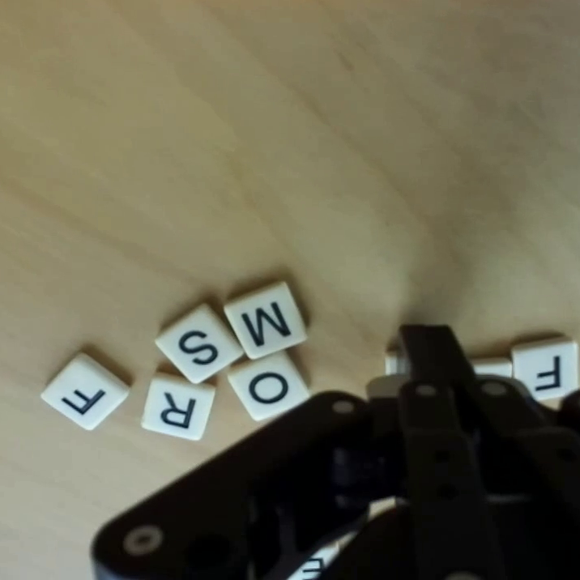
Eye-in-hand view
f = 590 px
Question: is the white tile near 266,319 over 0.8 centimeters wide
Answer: Yes

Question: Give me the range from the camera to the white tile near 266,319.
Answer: ~16 centimeters

